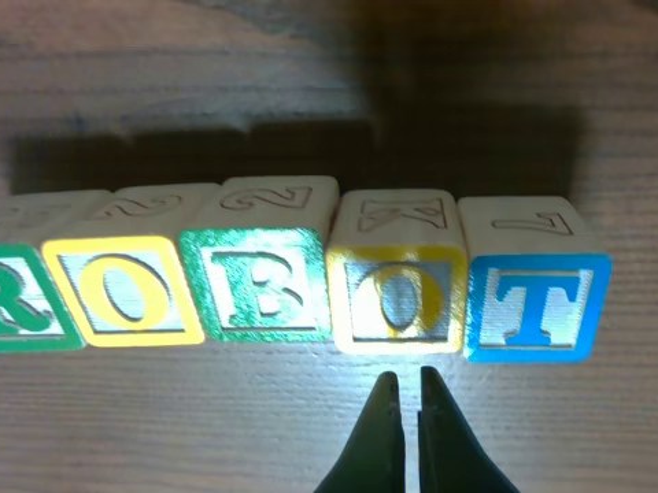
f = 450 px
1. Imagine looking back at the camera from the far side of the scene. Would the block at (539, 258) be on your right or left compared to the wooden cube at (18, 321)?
left
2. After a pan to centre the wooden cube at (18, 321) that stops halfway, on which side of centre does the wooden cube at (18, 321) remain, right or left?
left
